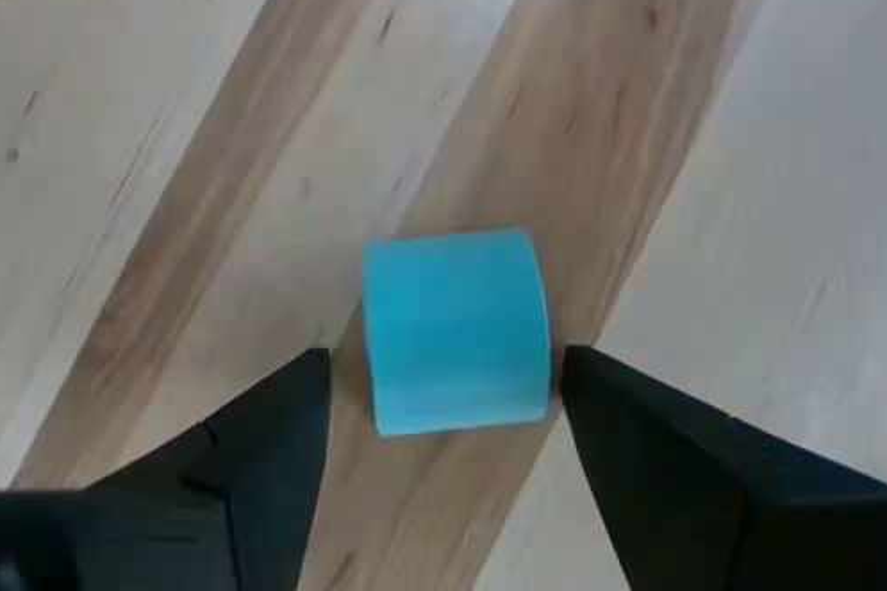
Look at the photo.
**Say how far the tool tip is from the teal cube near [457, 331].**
16 millimetres

